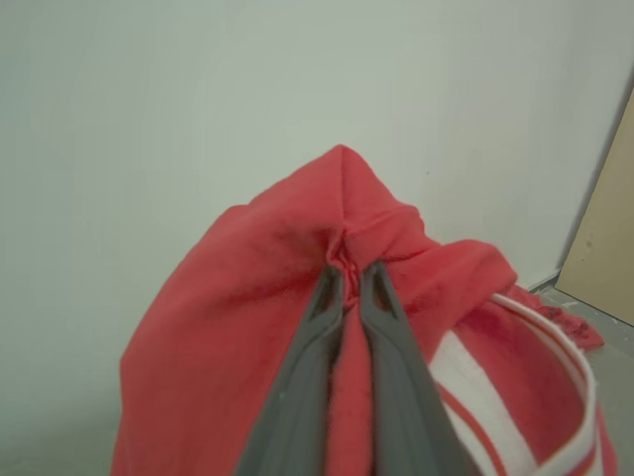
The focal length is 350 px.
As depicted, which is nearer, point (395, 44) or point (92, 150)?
point (92, 150)

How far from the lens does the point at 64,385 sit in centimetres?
40.5

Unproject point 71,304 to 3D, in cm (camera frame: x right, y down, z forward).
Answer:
(-26.9, 7.4, 38.5)

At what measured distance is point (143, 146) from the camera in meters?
0.378

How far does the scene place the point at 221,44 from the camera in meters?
0.386

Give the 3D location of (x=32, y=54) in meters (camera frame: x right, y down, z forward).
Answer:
(-0.243, -0.157, 0.308)

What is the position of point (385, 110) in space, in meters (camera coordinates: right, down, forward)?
(0.103, -0.189, 0.511)

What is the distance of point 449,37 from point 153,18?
409 millimetres

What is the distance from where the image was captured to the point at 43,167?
33.7 cm

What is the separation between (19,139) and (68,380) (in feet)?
0.883

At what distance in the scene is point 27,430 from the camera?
39.5 centimetres

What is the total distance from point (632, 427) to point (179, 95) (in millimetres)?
612

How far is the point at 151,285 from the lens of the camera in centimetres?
42.9

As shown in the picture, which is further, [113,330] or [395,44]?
[395,44]

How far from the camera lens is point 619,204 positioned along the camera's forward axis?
2.836 feet

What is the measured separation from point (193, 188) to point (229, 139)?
7.3 centimetres

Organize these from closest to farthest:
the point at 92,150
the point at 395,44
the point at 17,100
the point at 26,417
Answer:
the point at 17,100 < the point at 92,150 < the point at 26,417 < the point at 395,44

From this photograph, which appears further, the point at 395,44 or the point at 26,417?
the point at 395,44

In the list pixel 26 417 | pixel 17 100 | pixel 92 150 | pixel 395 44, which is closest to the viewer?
pixel 17 100

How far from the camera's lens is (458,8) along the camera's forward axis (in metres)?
0.505

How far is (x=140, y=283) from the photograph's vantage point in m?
0.421

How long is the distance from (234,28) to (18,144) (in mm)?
238
